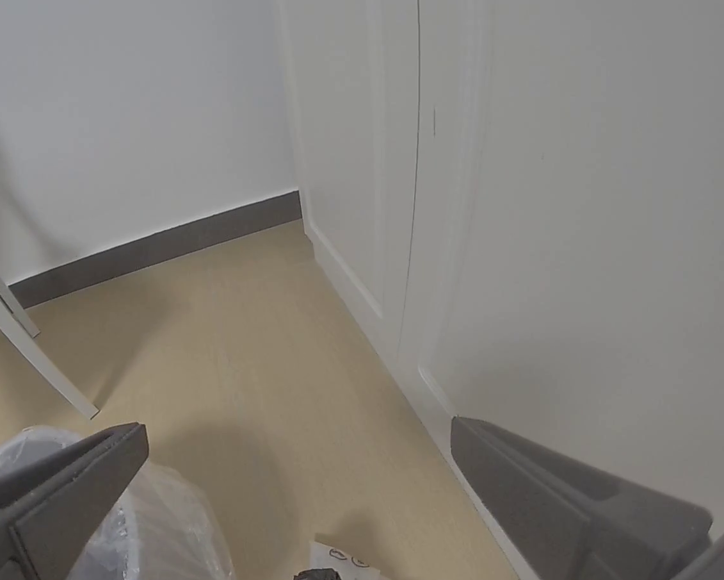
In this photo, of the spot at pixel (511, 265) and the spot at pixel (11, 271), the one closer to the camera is the spot at pixel (511, 265).
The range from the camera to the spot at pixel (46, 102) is 0.437 m.
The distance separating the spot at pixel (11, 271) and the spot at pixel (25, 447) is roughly 0.744 m.
